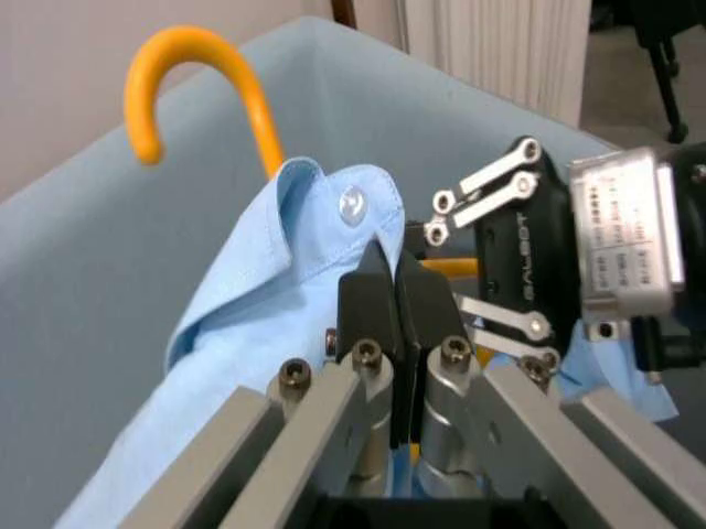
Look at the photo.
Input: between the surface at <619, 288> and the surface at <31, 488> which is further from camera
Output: The surface at <31, 488>
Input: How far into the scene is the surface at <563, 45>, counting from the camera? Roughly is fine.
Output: 0.98 m
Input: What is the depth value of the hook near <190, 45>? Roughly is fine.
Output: 0.14 m
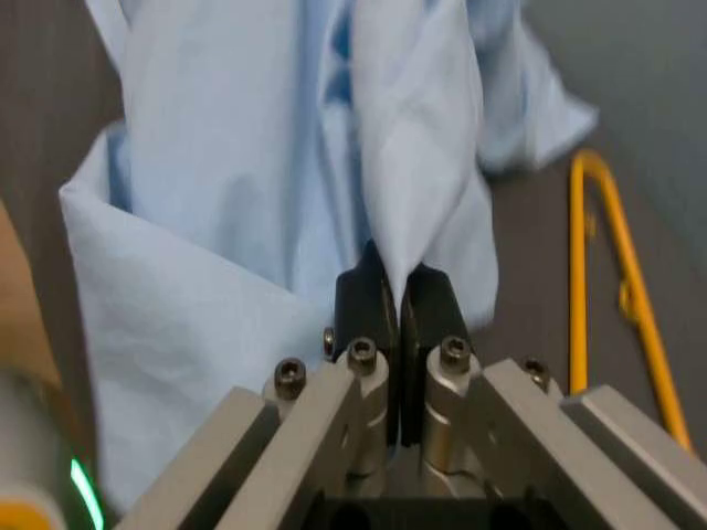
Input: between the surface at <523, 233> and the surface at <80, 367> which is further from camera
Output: The surface at <523, 233>
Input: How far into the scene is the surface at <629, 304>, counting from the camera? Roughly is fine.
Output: 0.31 m
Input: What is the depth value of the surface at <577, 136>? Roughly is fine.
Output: 0.37 m
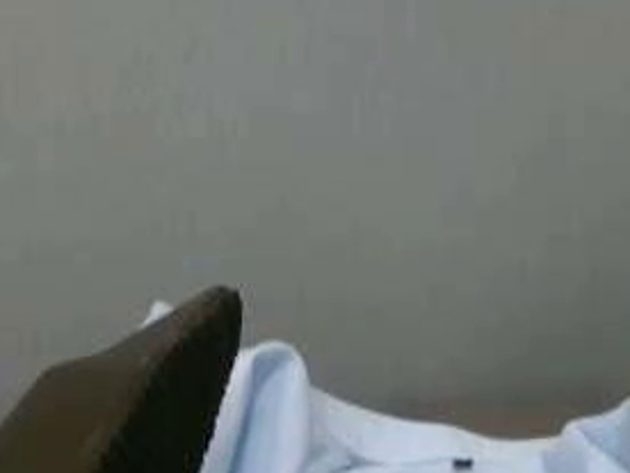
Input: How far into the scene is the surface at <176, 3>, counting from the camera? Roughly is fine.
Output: 0.56 m
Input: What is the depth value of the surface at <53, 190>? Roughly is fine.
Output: 0.58 m
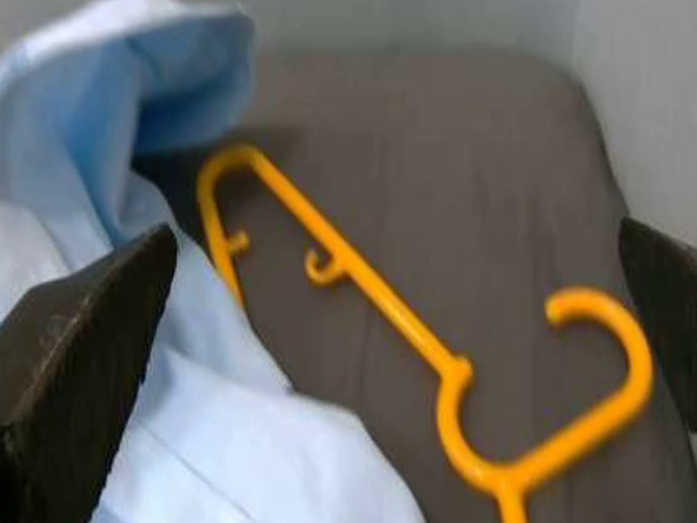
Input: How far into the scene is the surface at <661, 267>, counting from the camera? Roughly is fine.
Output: 0.11 m
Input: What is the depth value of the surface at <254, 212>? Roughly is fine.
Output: 0.39 m
